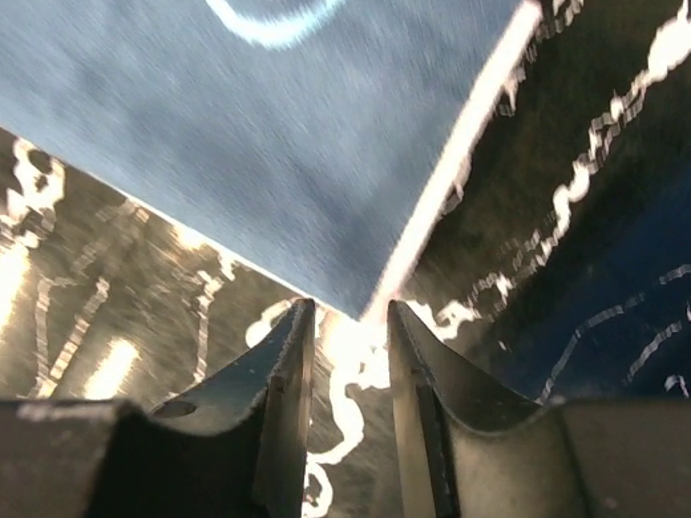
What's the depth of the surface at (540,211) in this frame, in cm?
18.3cm
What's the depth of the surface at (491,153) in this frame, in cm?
18.2cm
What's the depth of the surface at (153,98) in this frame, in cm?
17.9cm
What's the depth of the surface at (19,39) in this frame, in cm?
18.8cm
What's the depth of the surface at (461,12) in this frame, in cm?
14.8cm
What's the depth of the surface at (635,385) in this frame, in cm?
19.0cm
